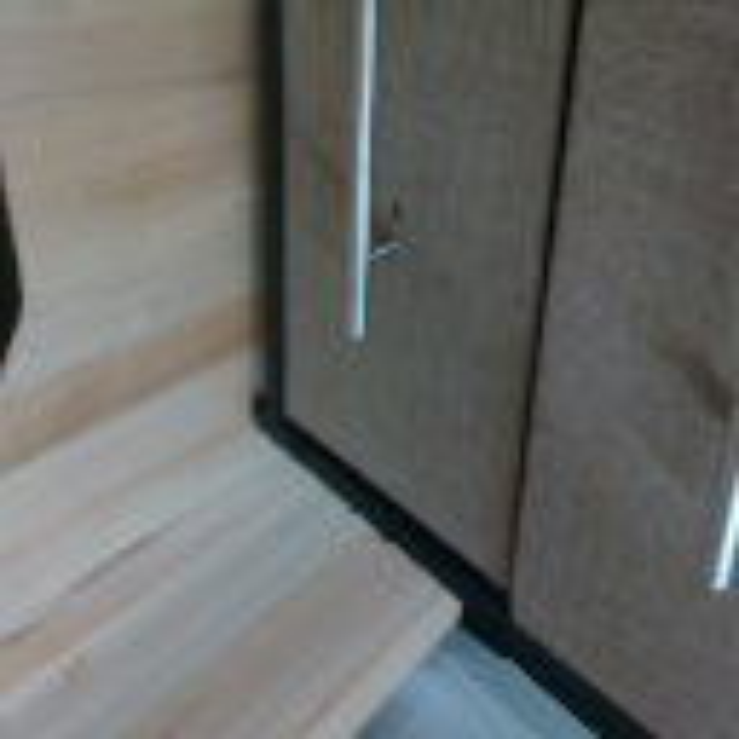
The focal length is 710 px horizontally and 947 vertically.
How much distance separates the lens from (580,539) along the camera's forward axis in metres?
0.384

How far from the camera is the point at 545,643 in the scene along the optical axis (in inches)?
16.26

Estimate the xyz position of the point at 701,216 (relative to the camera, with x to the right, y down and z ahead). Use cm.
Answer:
(14.4, -4.9, 31.2)

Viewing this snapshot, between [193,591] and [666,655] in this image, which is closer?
[666,655]

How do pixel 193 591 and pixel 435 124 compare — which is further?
pixel 193 591

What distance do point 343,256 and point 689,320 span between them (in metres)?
0.224

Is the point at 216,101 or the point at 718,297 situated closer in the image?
the point at 718,297

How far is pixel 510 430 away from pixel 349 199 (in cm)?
14.2

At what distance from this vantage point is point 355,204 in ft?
1.417

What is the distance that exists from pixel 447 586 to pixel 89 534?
0.783 ft

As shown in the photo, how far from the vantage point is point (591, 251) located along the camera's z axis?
0.349m

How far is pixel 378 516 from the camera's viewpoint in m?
0.492

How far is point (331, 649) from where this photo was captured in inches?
28.39

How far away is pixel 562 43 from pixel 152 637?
1.377ft

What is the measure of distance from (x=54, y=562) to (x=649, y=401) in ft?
1.207

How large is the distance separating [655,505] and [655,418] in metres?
0.033

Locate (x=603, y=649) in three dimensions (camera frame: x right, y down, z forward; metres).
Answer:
(0.125, 0.114, 0.387)

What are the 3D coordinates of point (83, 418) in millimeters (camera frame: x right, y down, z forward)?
(-183, 25, 457)

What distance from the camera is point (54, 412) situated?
442 mm

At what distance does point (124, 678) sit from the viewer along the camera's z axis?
528 mm

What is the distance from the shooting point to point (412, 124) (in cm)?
41.1
